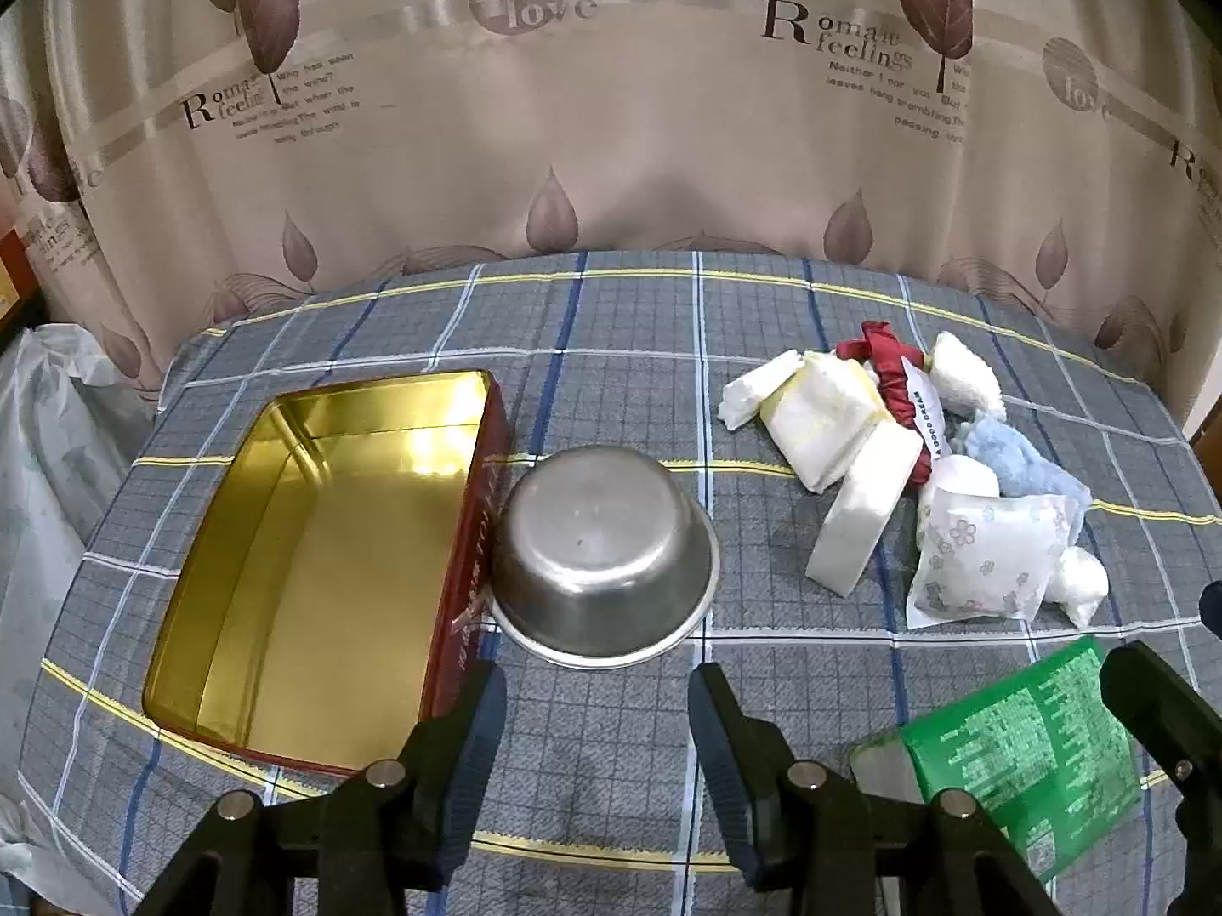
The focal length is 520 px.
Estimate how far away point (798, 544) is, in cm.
27.3
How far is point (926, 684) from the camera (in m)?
0.220
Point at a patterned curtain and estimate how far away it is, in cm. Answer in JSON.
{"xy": [604, 117], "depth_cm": 33.4}
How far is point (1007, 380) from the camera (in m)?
0.350
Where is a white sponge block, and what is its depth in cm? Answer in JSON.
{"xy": [859, 507], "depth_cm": 20.8}
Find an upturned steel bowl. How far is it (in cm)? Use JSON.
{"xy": [604, 550], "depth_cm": 23.3}
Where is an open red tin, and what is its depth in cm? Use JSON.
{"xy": [322, 560], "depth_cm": 28.6}
